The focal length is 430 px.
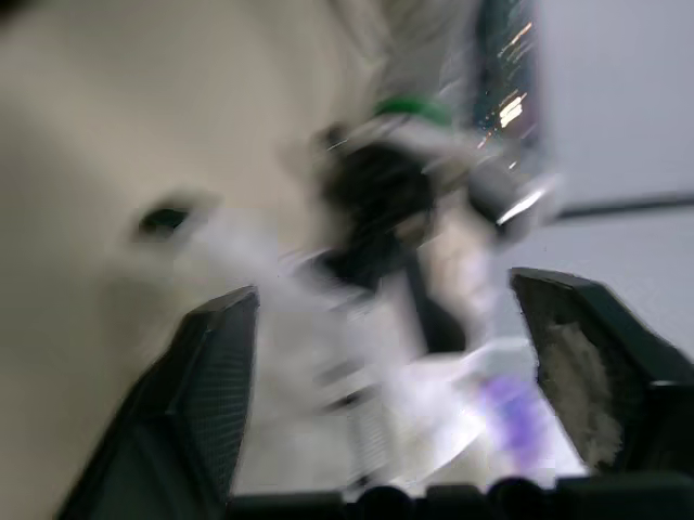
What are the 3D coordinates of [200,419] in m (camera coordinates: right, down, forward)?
(-0.024, 0.025, 0.068)

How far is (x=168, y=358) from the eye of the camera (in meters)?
0.070

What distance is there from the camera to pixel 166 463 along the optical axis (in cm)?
6.3

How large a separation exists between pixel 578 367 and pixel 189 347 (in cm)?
6.8

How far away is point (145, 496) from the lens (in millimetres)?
60

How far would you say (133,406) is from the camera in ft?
0.202

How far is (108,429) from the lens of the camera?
6.0cm

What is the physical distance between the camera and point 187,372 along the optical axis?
0.067 metres

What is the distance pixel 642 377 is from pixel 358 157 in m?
0.206

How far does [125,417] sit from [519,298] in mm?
86

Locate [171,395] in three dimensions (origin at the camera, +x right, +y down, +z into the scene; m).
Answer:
(-0.027, 0.020, 0.063)

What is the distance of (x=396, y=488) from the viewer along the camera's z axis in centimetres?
6.0

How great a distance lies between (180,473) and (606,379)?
70mm

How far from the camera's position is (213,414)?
0.073 meters

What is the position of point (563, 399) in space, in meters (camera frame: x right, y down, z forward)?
(0.041, 0.026, 0.080)

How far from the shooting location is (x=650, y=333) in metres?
0.068

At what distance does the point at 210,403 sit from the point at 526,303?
71 mm

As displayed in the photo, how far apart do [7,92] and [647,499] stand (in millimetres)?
158
